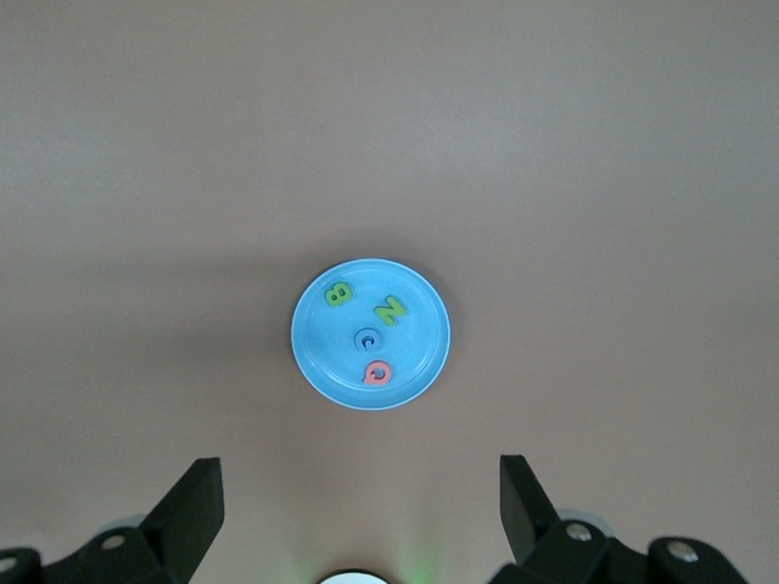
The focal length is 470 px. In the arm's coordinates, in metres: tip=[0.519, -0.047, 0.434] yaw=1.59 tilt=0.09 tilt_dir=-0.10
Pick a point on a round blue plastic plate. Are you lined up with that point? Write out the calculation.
Round blue plastic plate: pixel (371, 333)
Going straight down, the gripper lands at: (384, 270)
Gap right in the image ≈ -0.017 m
Gap up in the image ≈ -0.083 m
Image right, in the arm's axes = (cos(yaw), sin(yaw)) = (cos(1.59), sin(1.59)) = (-0.019, 1.000)
Image up, in the arm's axes = (-sin(yaw), cos(yaw)) = (-1.000, -0.019)
Move = gap right · image right + gap up · image up = -0.017 · (-0.019, 1.000) + (-0.083) · (-1.000, -0.019) = (0.083, -0.015) m
New position = tip + move = (0.519, -0.047) + (0.083, -0.015) = (0.602, -0.062) m
Length of the move = √(0.083² + (-0.015)²) = 0.084 m
Lined up (within 0.02 m)? 0.084 ≥ 0.02, so no
